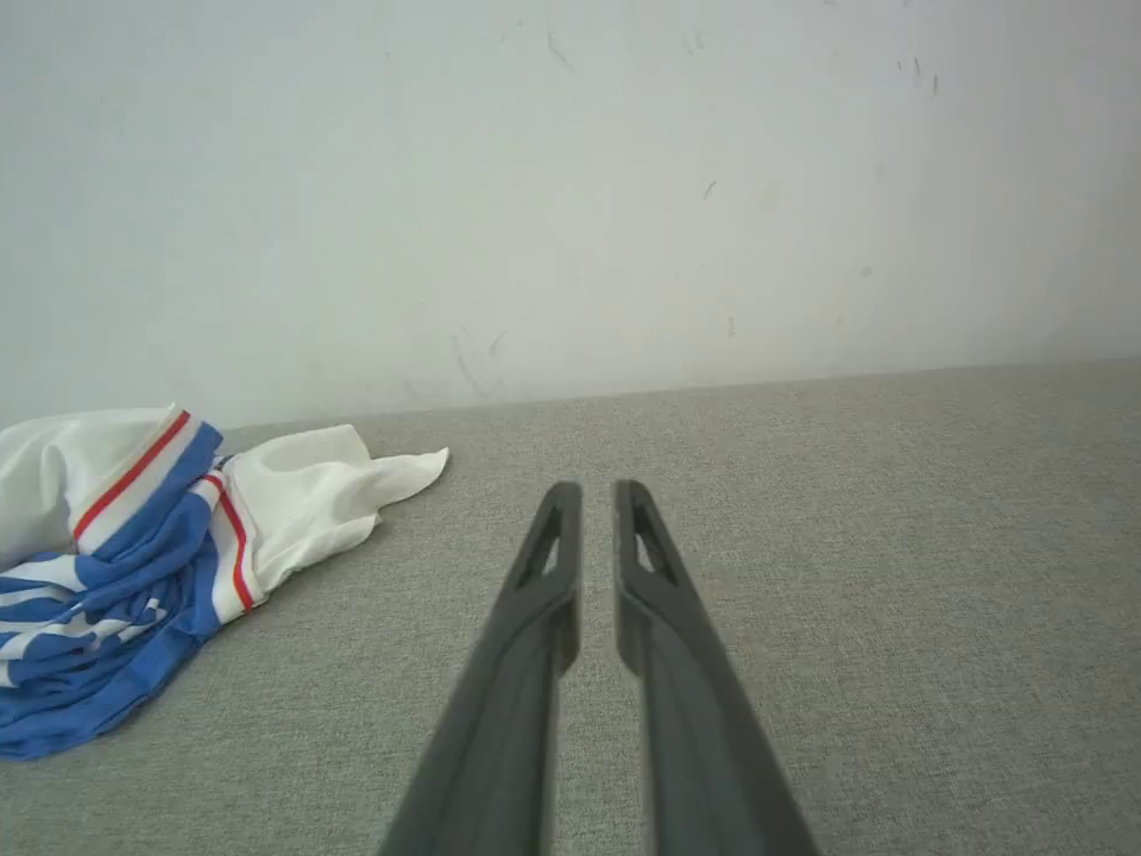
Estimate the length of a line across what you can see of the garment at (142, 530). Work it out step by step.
Actual span ≈ 12.5 cm
Edges: (57, 417), (217, 631)
Span in the image = sqrt((217 - 57)^2 + (631 - 417)^2) = 267 px
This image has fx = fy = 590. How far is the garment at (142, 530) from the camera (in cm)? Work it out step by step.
Distance = focal length * actual span / span in the image = 590 * 12.5 / 267 = 27.6 cm
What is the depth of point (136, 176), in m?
0.460
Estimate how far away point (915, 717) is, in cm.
21.9
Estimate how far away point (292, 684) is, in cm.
24.4
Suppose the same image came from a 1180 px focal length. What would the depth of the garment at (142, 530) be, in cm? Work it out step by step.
Distance = focal length * actual span / span in the image = 1180 * 12.5 / 267 = 55.2 cm
